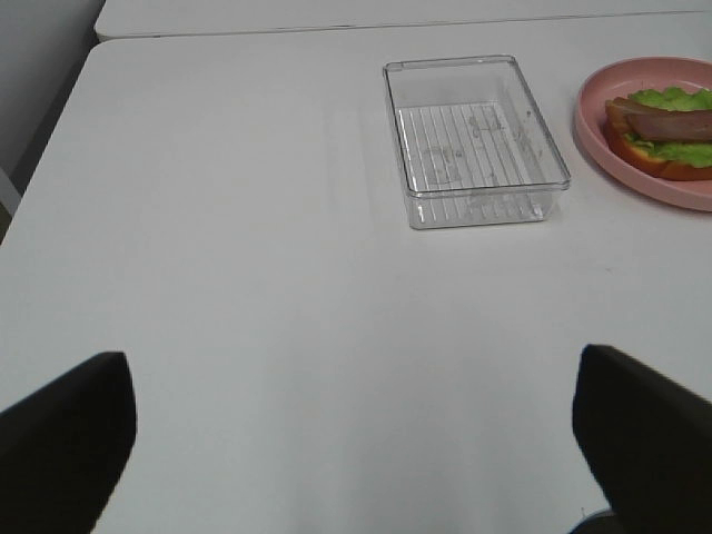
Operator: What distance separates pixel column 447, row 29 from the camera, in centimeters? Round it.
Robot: Its depth is about 69 centimeters.
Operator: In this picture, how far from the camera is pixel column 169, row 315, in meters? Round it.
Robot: Maybe 0.42 meters.
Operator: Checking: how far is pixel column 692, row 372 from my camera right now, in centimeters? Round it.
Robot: Around 38 centimeters.
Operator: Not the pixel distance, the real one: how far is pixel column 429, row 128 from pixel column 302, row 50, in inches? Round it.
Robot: Somewhere around 8 inches.
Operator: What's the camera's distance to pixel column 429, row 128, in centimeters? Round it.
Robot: Somewhere near 56 centimeters.
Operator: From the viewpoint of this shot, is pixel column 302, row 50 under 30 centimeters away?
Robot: no
